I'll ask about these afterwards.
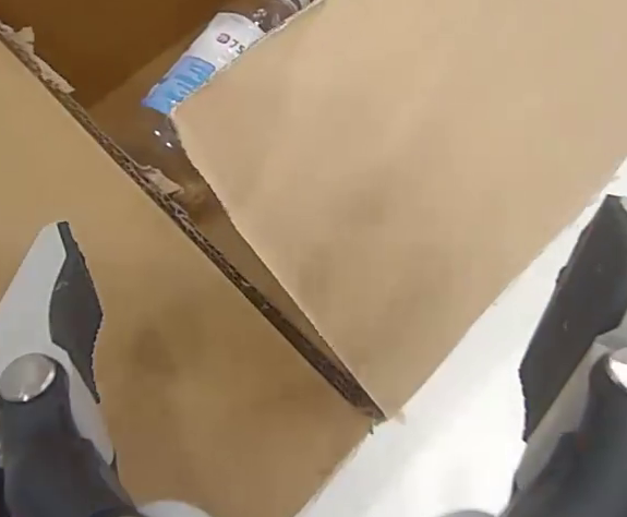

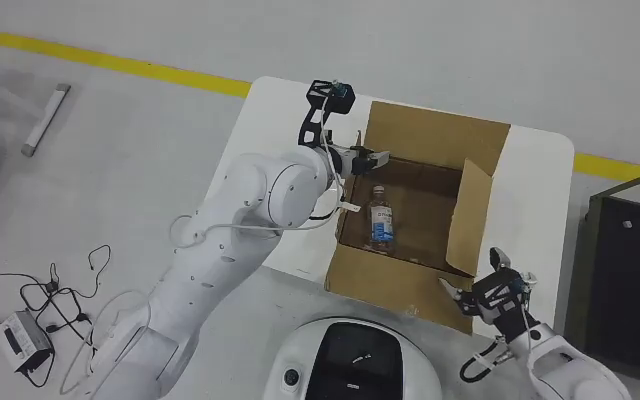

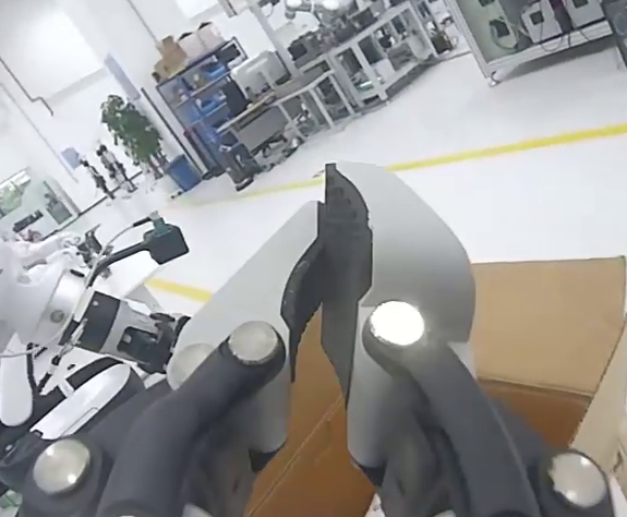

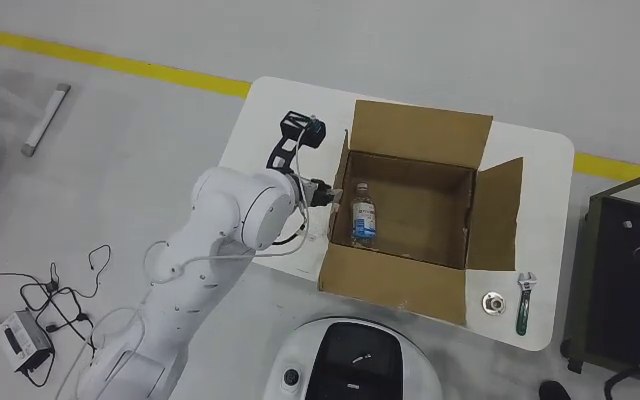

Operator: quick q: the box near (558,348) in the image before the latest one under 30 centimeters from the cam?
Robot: no
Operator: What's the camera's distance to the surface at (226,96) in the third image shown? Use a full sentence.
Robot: The z-distance from the camera to the surface at (226,96) in the third image shown is 547.5 centimeters.
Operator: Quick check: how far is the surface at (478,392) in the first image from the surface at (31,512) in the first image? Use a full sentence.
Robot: As the crow flies, the surface at (478,392) in the first image to the surface at (31,512) in the first image is 30.4 centimeters.
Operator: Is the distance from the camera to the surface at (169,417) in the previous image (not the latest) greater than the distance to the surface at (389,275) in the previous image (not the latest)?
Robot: no
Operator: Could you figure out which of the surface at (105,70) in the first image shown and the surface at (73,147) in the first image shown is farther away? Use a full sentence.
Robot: Of the surface at (105,70) in the first image shown and the surface at (73,147) in the first image shown, the more distant from the viewpoint is the surface at (105,70) in the first image shown.
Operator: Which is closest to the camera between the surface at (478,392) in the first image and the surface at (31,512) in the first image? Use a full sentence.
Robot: Depth-wise, of the surface at (478,392) in the first image and the surface at (31,512) in the first image, the nearer is the surface at (31,512) in the first image.
